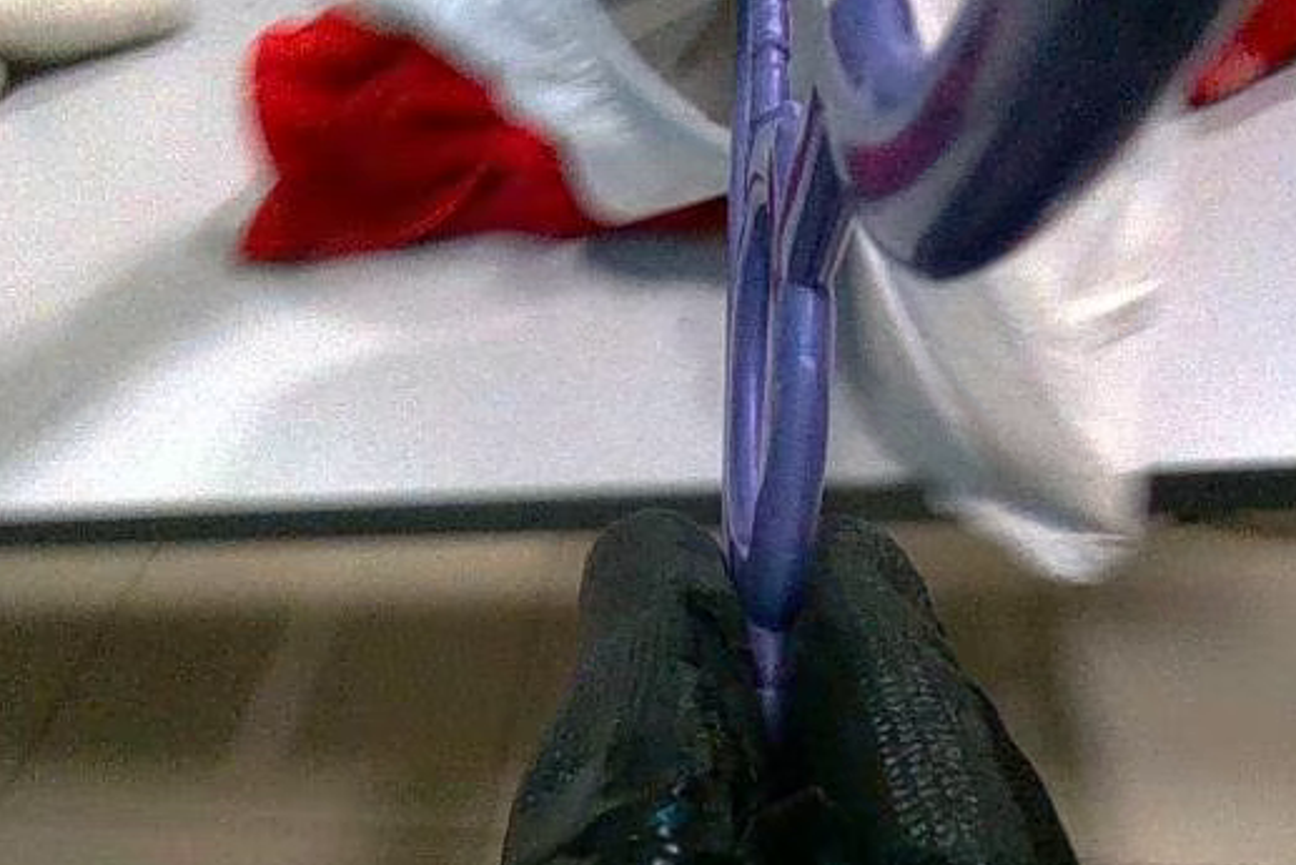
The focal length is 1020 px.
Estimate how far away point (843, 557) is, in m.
0.08
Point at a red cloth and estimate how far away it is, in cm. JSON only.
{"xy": [394, 151], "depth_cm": 33.3}
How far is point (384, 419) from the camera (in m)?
0.28
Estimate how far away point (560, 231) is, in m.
0.33
